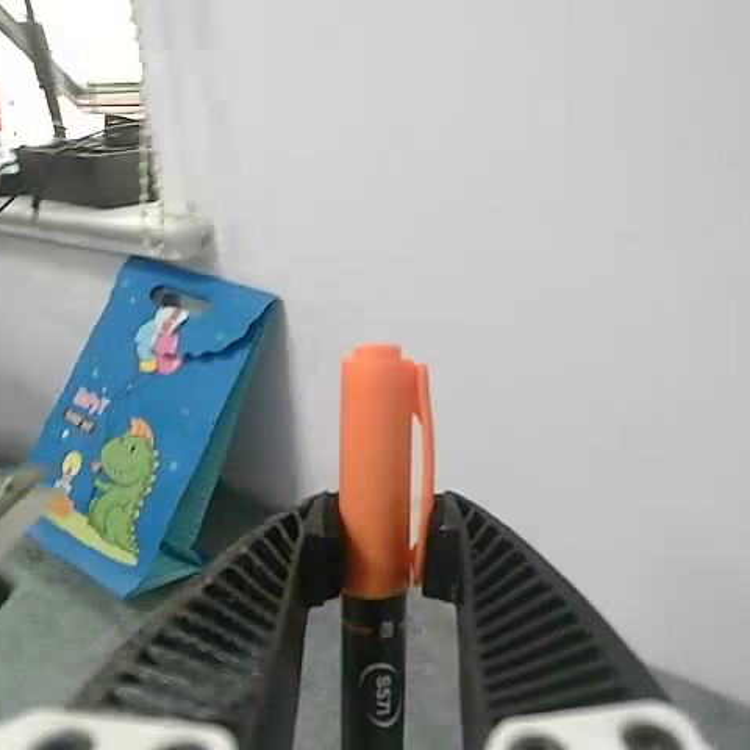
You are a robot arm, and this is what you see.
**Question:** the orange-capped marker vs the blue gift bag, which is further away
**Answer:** the blue gift bag

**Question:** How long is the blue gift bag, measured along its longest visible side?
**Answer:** 27 cm

